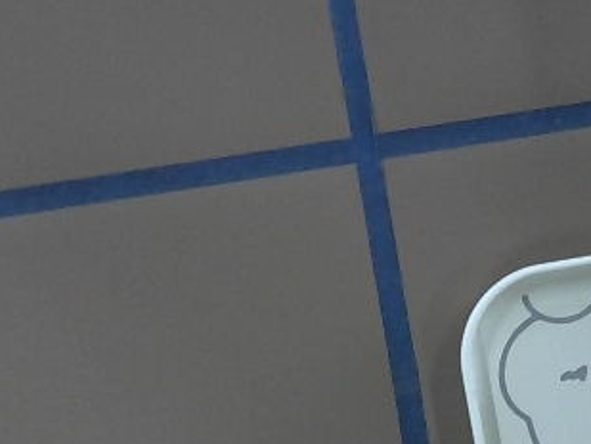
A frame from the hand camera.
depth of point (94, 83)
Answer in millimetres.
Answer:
That's 333 millimetres.
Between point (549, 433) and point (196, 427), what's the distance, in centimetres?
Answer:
My estimate is 13 centimetres.
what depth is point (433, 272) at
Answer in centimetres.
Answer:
The camera is 33 centimetres from point (433, 272).
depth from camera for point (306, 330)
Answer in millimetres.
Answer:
I'd estimate 332 millimetres.
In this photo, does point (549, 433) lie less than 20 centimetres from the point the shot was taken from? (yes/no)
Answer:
no
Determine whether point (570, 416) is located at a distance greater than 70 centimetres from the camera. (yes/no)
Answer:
no
